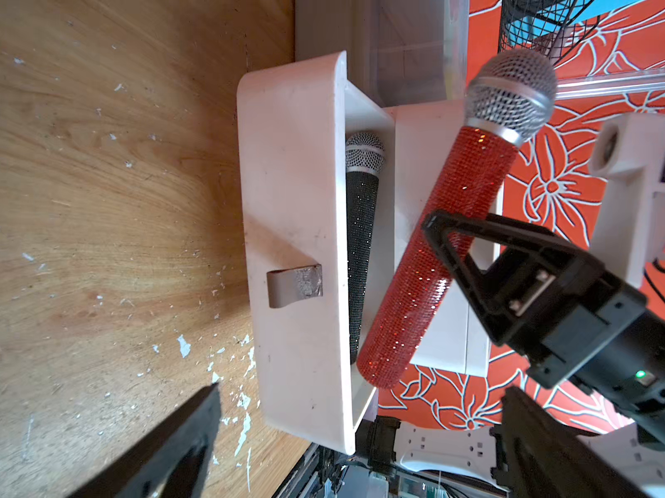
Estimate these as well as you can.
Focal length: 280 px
Input: Please report the distance between the lens and point column 518, row 436. I need it in mm. Roughly is fine.
Output: 77 mm.
Input: Of point column 219, row 189 and point column 146, row 37, which has the smaller depth?
Output: Point column 146, row 37.
Input: What's the depth of point column 582, row 49 in this frame, in mm? Roughly is fine.
Output: 538 mm.
